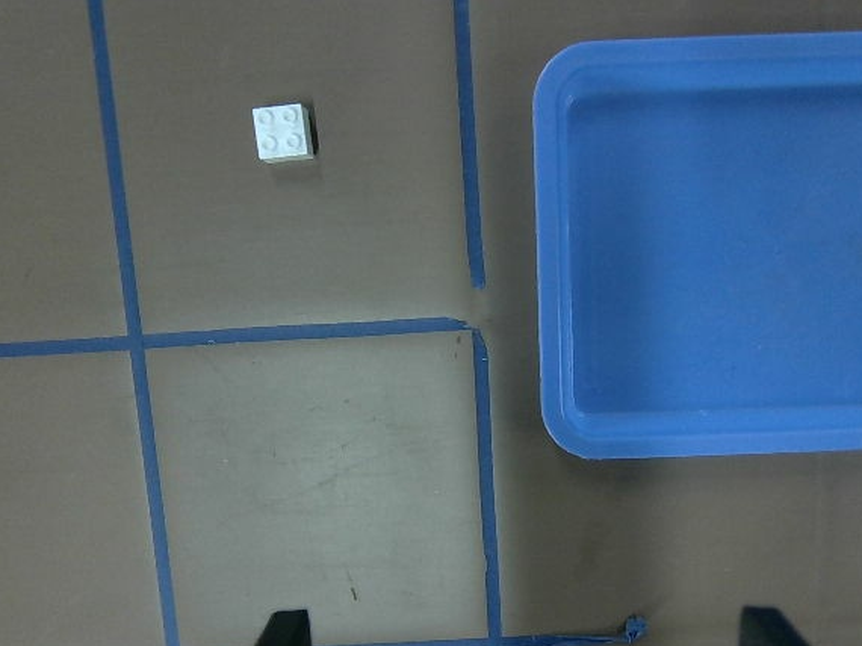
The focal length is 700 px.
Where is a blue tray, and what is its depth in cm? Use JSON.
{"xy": [747, 191], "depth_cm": 47.0}
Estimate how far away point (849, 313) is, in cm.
48.2
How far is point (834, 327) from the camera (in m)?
0.483
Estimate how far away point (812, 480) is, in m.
0.500
